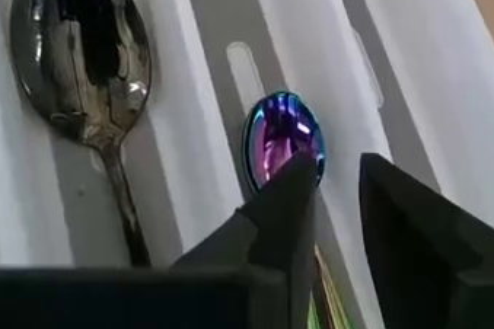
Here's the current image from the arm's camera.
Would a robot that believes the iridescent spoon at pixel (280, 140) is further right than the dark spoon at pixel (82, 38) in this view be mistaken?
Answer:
No
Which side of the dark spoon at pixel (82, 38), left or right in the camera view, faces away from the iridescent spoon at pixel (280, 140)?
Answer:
Left
